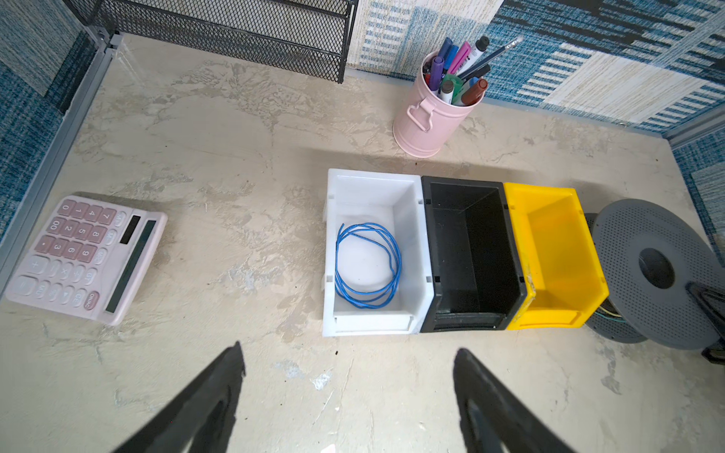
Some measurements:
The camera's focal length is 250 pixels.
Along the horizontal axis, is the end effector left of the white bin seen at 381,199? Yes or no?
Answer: Yes
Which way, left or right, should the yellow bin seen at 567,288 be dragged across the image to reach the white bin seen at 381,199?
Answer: left
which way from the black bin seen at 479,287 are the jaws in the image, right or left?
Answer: left
